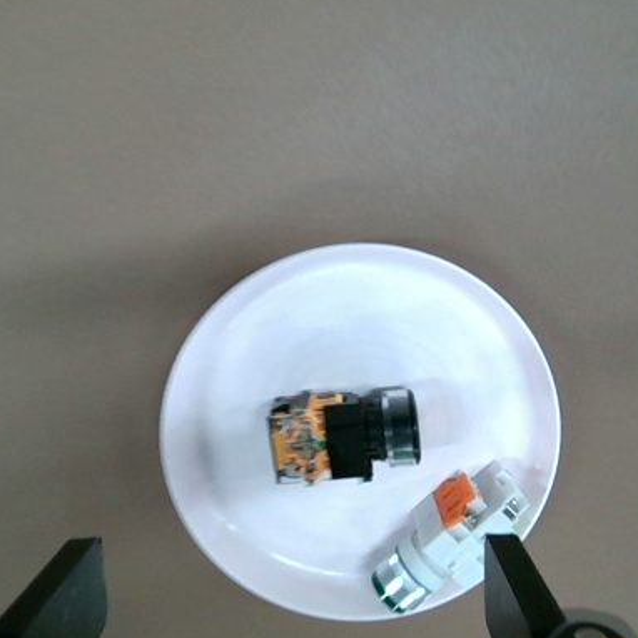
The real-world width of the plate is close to 18.8 cm.
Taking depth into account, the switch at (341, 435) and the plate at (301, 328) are 5.4 cm apart.
